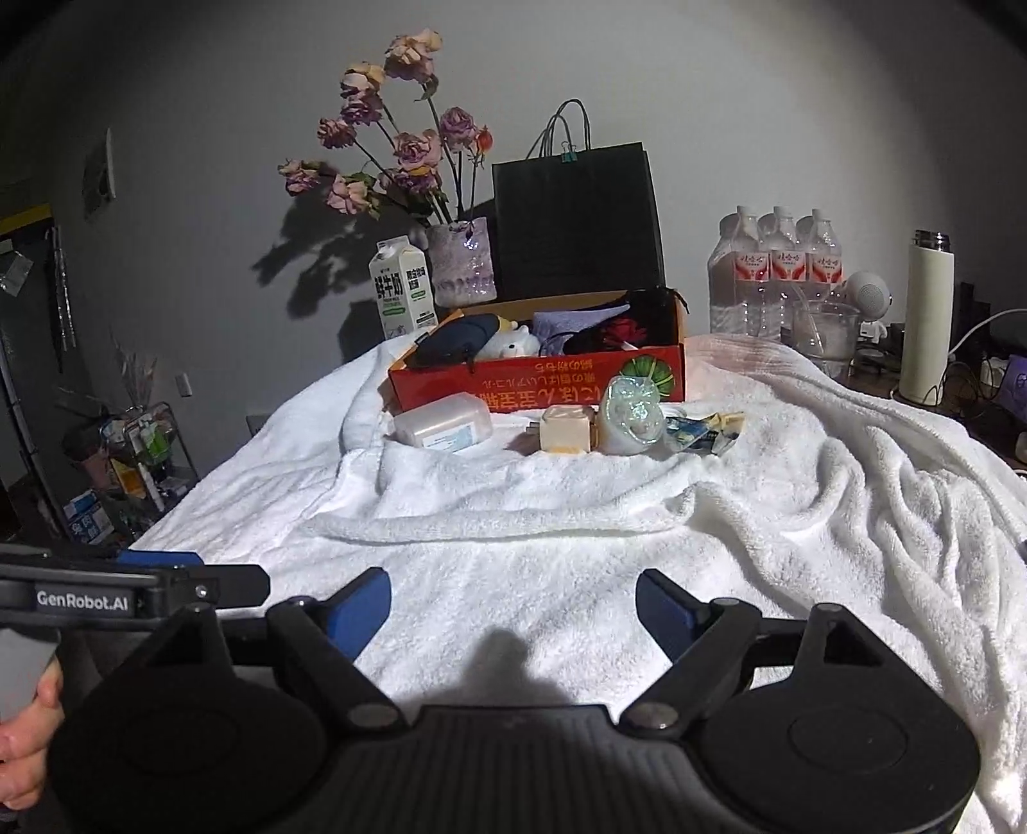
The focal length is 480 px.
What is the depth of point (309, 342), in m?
1.098
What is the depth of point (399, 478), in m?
0.387
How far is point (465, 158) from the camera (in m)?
0.632
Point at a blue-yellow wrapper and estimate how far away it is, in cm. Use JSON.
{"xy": [700, 430], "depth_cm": 34.2}
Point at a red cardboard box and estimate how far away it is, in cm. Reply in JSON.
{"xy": [540, 379], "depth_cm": 47.7}
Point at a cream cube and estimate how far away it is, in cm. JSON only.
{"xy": [565, 430], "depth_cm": 39.4}
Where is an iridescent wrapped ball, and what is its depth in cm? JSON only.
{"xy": [633, 414], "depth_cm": 36.7}
